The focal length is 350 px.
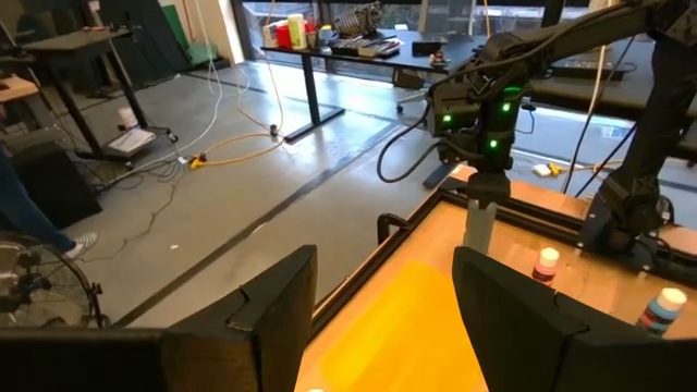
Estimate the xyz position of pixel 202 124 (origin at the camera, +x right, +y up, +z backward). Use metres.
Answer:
(-1.492, 0.748, -3.498)

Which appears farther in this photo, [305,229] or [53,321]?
[305,229]

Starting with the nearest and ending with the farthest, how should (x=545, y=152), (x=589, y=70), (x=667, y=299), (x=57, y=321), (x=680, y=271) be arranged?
(x=667, y=299) < (x=680, y=271) < (x=589, y=70) < (x=57, y=321) < (x=545, y=152)

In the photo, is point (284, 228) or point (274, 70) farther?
point (274, 70)

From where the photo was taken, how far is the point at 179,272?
6.269 feet

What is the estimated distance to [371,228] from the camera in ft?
6.92

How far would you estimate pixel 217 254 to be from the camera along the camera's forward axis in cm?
201.0

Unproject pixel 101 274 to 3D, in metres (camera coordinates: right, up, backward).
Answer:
(-1.384, -0.417, -1.932)

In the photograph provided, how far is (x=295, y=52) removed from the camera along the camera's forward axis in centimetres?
249.0

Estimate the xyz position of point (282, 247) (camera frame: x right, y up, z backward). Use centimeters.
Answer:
(-39.7, -27.6, -202.7)

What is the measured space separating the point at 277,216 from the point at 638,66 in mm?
1883

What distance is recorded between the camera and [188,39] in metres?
4.89

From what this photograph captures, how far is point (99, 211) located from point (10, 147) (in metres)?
0.60

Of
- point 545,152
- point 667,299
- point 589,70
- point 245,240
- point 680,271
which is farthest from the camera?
point 545,152

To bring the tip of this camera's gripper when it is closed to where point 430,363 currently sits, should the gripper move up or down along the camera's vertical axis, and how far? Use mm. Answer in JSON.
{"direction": "down", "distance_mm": 237}

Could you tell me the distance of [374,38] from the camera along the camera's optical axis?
2.45m

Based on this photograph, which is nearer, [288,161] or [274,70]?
[288,161]

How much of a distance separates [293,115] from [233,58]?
2.11m

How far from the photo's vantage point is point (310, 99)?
10.393 feet

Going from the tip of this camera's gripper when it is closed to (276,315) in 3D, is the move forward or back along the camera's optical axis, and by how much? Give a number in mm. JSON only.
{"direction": "back", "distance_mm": 42}

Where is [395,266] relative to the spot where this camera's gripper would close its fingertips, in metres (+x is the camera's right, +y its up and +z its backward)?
(0.079, -0.116, -0.606)

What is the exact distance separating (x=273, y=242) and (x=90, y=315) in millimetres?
908

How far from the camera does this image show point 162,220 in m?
2.30

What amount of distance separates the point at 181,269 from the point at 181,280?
8.6 cm

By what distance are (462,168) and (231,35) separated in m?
4.79

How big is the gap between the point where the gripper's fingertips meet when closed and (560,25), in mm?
505

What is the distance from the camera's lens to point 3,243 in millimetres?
1342
